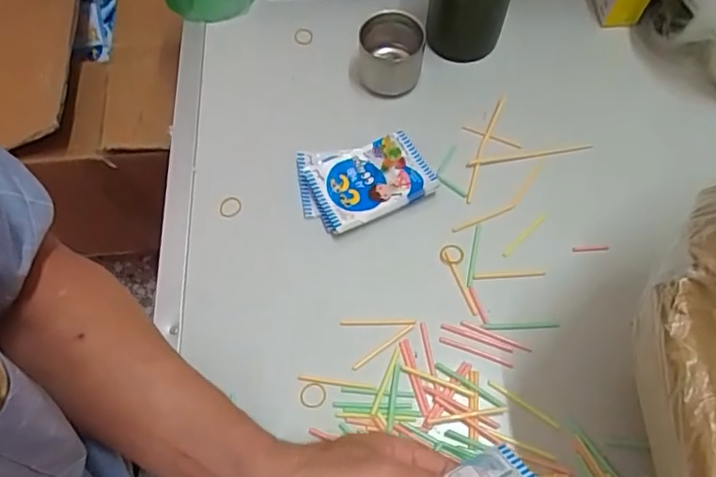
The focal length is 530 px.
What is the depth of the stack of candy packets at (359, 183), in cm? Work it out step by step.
Opposite edges: (303, 208), (437, 177)
Real span ≈ 12.3 cm
Span in pixels = √((437 − 303)² + (208 − 177)²) = 138 px
Distance from the camera = focal length × real span ÷ span in pixels = 530 × 12.3 ÷ 138 = 47.2 cm
